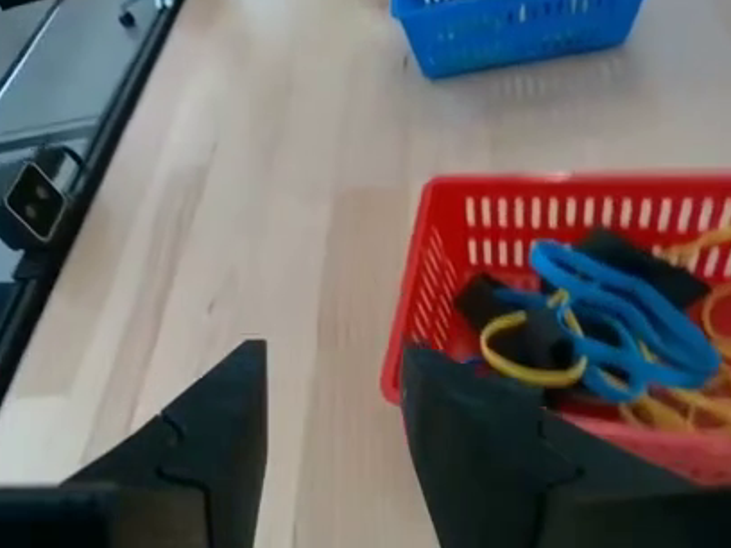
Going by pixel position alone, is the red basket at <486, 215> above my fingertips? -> Yes.
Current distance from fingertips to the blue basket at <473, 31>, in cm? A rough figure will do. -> 32 centimeters.
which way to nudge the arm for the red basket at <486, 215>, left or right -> Right.
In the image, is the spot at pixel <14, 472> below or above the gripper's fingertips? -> Below.
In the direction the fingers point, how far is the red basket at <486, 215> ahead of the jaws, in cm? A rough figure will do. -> 16 centimeters.
